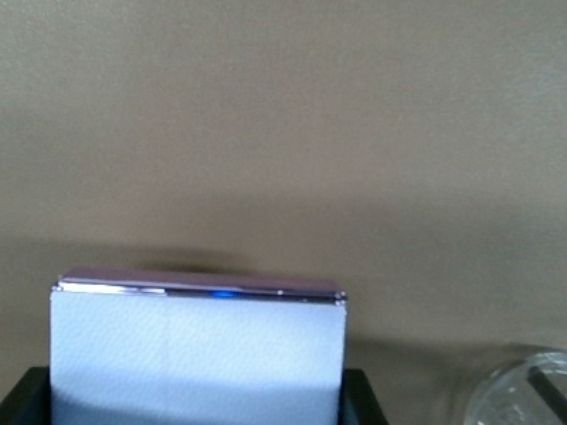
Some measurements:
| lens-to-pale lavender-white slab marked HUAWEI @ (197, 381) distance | 13.4cm |
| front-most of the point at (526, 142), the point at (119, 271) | the point at (119, 271) |
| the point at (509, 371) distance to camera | 20.4cm |
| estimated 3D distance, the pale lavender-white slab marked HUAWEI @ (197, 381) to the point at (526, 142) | 13.3cm |
